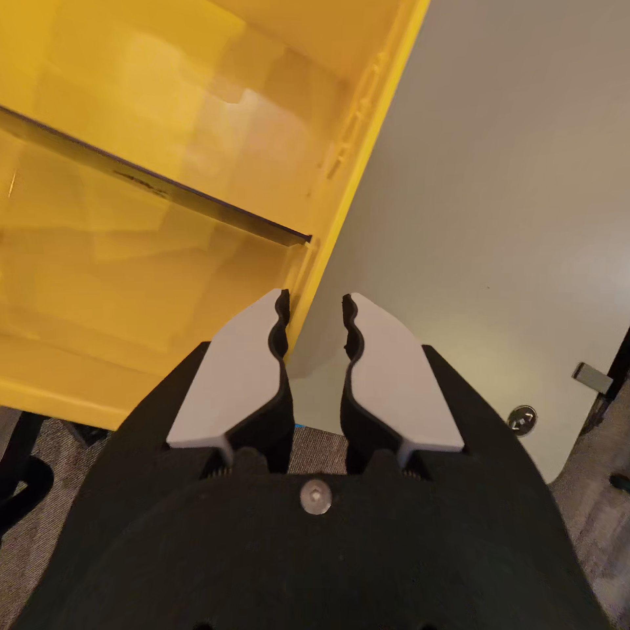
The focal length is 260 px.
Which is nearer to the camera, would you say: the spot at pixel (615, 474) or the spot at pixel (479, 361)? the spot at pixel (479, 361)
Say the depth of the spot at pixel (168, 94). around 0.182m
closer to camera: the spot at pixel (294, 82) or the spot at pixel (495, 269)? the spot at pixel (294, 82)
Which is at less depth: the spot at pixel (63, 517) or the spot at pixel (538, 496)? the spot at pixel (538, 496)
